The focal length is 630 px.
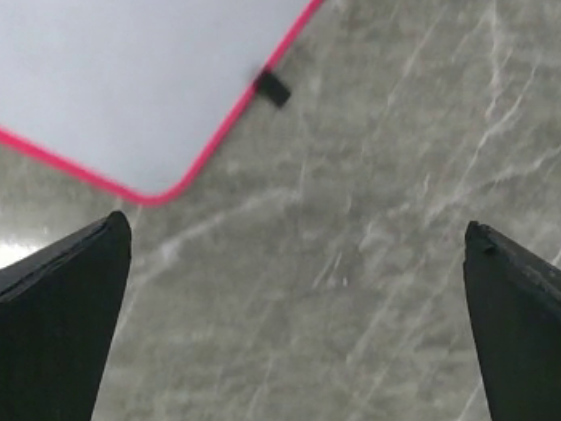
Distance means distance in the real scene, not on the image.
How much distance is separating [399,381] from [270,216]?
6.28 inches

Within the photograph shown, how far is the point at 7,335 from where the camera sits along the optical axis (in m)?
0.096

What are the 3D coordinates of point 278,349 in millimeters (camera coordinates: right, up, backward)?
(-1, -94, -435)

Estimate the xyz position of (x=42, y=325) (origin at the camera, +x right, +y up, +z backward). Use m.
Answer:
(-0.039, -0.019, -0.107)

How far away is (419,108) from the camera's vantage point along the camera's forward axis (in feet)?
1.376

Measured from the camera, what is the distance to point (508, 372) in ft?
0.376

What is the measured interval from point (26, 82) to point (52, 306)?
0.192m

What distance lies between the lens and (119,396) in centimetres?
41.8

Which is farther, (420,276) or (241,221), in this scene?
(420,276)

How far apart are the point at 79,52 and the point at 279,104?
5.23 inches

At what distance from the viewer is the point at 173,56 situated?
0.318m

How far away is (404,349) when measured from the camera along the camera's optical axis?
45.6cm

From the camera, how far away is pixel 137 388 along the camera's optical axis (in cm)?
41.9

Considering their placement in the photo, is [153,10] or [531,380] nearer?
[531,380]

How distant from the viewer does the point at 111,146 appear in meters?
0.321

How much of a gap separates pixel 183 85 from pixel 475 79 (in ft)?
0.688

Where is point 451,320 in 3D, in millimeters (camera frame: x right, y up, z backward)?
(125, -80, -459)

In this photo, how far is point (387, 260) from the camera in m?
0.438

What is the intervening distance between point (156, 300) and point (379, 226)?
0.155 meters

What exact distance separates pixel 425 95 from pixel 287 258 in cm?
14.5

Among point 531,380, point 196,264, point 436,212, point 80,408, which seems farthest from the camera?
point 436,212

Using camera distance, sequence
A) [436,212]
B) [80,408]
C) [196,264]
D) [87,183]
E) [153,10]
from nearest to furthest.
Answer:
[80,408]
[153,10]
[87,183]
[196,264]
[436,212]
